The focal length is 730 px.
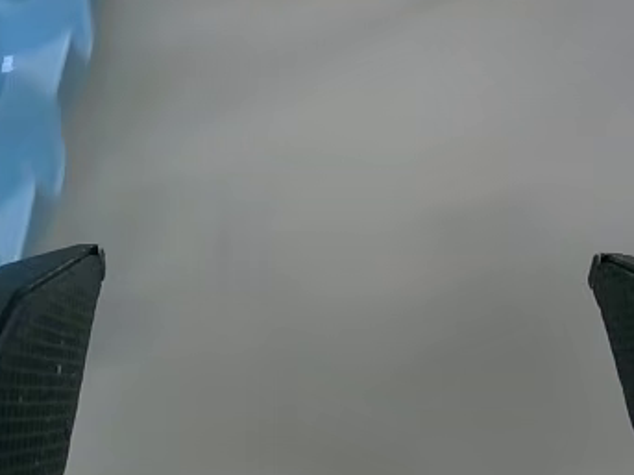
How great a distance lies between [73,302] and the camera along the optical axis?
3.52 inches

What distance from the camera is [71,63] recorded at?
200 mm

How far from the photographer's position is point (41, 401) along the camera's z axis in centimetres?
7.7

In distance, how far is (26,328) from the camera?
0.073 meters

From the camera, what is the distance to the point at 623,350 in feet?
0.315
